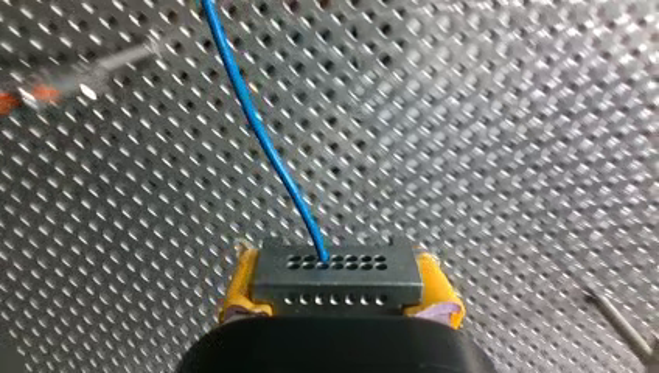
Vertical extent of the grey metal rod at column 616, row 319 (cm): 7
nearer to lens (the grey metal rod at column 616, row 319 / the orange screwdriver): orange screwdriver
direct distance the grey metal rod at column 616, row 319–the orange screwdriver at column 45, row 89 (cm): 42
